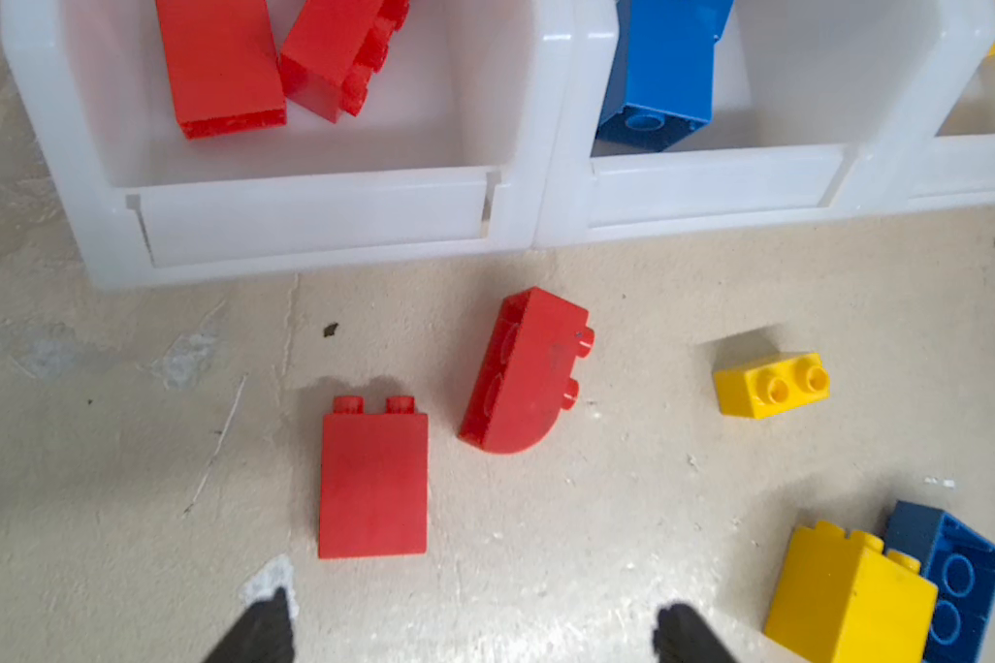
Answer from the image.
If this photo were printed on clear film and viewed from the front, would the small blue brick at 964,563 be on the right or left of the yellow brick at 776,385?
Right.
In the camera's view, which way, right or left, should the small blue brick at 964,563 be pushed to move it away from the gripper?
Right.
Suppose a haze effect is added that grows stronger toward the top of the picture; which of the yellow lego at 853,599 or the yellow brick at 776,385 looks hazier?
The yellow brick.
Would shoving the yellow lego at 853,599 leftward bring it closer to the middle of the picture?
Yes.
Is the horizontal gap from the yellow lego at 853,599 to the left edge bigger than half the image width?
Yes.
